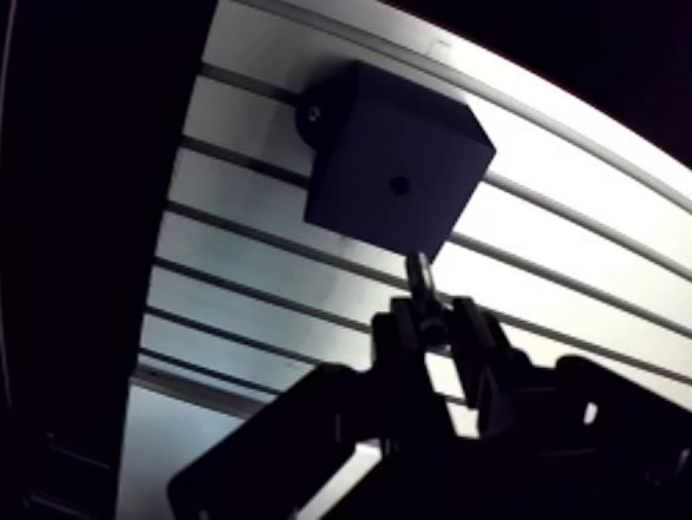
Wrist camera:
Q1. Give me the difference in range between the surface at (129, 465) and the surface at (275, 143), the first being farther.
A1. 7.4 in

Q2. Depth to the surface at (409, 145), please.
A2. 9.8 in

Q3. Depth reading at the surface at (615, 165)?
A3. 13.1 in

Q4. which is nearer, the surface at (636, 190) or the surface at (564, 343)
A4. the surface at (636, 190)

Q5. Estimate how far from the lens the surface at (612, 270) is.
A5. 14.7 in

